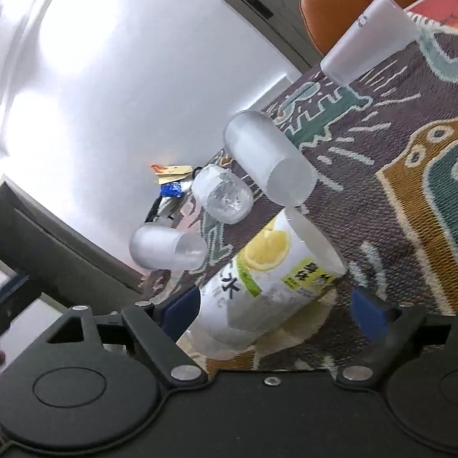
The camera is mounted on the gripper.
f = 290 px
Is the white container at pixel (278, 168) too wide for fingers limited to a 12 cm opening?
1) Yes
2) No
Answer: 2) No
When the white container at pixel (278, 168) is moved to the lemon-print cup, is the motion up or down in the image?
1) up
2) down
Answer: 2) down
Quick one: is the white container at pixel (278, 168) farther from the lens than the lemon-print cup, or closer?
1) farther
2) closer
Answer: 1) farther
